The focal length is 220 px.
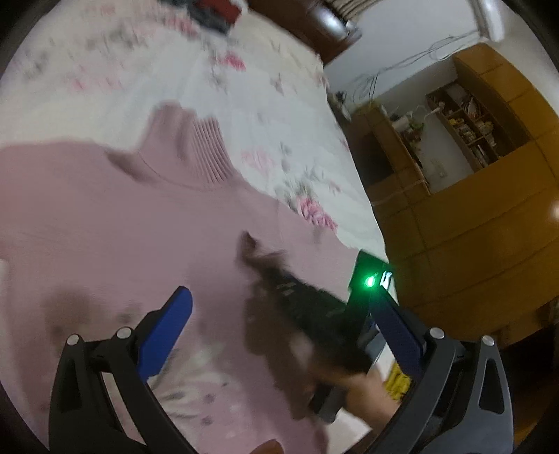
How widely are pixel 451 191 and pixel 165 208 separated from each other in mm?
1736

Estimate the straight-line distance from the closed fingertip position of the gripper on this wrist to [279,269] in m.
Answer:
0.197

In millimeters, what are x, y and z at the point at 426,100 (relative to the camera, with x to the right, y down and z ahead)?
(1695, -1507, 1712)

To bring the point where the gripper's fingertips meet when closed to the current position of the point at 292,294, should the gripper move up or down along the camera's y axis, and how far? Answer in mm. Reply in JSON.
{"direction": "down", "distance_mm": 43}

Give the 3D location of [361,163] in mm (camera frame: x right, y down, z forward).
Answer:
(751, -611, 1828)

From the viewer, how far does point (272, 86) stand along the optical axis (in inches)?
23.79

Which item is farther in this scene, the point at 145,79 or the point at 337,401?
the point at 145,79

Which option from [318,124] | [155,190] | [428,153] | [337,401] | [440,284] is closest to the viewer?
[337,401]

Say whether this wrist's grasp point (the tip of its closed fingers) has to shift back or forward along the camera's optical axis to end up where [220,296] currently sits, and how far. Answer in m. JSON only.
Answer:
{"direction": "forward", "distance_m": 0.117}

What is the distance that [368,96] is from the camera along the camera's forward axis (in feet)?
5.753

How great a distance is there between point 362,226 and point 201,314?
54.3 centimetres

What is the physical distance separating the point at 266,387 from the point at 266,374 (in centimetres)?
1.8

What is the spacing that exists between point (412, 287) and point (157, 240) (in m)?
1.609

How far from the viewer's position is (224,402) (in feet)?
0.591

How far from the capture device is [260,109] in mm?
491

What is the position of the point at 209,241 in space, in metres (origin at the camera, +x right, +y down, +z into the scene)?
(-0.093, 0.016, 0.270)

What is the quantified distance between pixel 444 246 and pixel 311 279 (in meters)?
1.385

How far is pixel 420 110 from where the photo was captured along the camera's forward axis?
5.488ft

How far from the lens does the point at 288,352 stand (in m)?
0.267

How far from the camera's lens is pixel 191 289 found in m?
0.227

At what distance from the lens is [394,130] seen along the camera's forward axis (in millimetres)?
1618

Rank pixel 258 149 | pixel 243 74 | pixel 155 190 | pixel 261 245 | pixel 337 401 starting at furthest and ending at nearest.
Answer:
pixel 243 74 > pixel 258 149 > pixel 261 245 > pixel 155 190 > pixel 337 401

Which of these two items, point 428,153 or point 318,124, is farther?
point 428,153

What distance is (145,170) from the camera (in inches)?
9.54

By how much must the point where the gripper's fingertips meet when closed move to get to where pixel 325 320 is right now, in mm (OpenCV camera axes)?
(44, 54, 64)

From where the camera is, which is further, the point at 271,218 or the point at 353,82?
the point at 353,82

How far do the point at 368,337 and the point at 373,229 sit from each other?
1.862 feet
